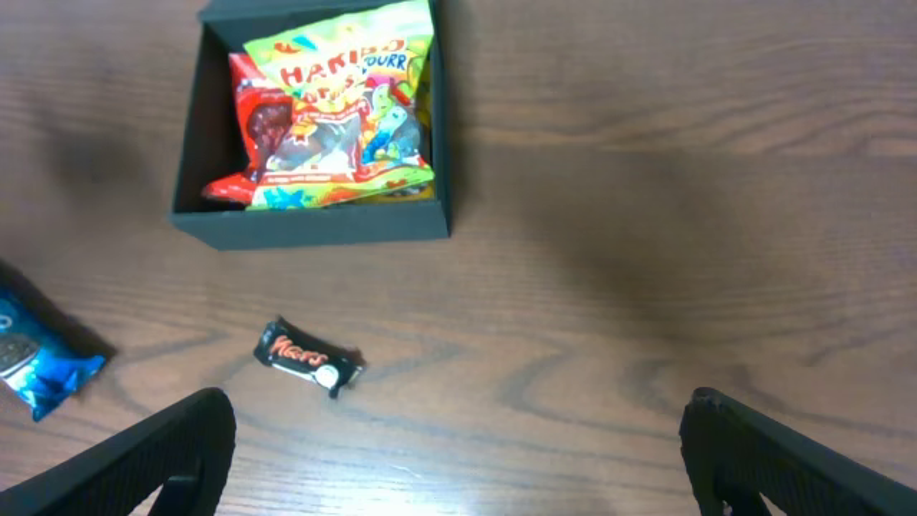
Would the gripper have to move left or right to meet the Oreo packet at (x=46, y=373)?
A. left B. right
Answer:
A
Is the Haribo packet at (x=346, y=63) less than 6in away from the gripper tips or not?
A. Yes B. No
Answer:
B
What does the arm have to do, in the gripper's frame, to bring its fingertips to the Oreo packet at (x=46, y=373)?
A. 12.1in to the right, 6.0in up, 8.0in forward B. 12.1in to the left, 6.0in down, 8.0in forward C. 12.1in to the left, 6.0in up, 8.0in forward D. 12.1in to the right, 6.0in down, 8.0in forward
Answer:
B
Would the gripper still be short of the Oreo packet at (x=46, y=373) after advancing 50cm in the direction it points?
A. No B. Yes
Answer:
A
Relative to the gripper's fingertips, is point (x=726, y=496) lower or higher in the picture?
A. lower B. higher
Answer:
A
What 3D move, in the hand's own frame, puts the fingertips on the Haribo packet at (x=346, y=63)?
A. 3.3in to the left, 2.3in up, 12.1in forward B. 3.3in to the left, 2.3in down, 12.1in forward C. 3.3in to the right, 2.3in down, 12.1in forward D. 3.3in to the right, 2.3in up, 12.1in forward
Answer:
A
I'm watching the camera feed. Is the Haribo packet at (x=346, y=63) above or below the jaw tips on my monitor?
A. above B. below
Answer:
A
